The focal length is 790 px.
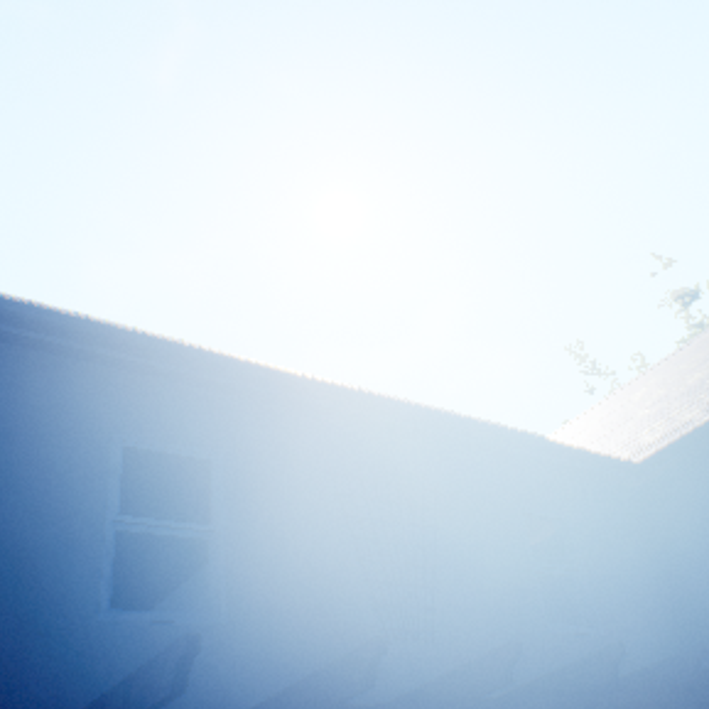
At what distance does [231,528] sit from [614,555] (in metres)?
5.69

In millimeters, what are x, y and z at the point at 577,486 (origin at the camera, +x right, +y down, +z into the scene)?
(3194, 1871, 10828)

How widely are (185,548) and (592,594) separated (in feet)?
17.7

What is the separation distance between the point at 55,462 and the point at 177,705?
2.13 m

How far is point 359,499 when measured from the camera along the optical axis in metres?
8.42

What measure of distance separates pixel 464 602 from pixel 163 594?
5.62m

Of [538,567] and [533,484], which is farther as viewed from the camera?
[533,484]

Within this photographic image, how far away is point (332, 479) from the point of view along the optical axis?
8.32m

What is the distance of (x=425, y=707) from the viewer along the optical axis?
3.64 meters

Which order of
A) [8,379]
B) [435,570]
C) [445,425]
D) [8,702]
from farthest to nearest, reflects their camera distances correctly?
[445,425]
[435,570]
[8,379]
[8,702]

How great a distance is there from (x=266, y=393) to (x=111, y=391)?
150 centimetres

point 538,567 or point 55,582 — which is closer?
point 55,582

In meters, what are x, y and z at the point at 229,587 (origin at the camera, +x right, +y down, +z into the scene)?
(-1.01, 1.98, 7.06)

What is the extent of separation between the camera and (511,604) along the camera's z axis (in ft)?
29.0

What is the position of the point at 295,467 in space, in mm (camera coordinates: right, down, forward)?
(-530, 1129, 8173)

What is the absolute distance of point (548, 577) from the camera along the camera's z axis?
41.9ft

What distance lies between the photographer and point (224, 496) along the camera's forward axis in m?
7.52

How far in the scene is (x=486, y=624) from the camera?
849 centimetres

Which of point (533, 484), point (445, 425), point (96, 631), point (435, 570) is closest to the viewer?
point (96, 631)

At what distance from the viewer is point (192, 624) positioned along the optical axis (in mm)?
6714

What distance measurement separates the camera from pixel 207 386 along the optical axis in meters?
8.03

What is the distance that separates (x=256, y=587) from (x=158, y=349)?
7.53ft

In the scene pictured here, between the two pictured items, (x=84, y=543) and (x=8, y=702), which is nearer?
(x=8, y=702)
